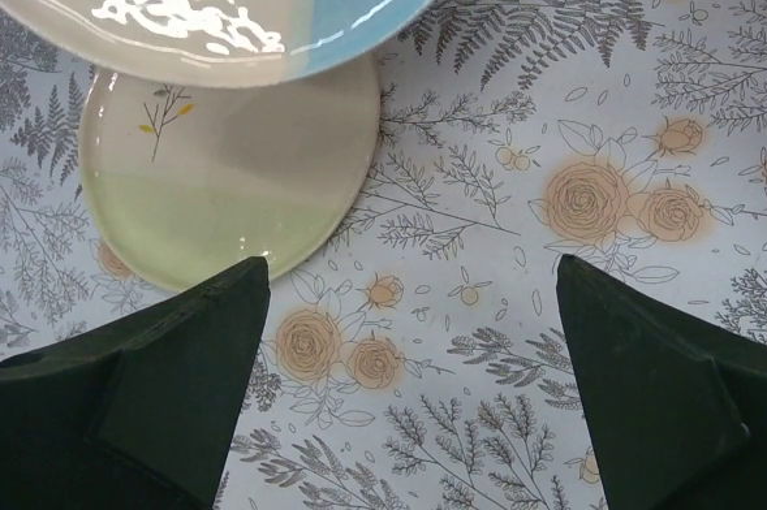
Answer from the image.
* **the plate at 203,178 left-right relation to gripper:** Left.
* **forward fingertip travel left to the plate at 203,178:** 13.4 centimetres.
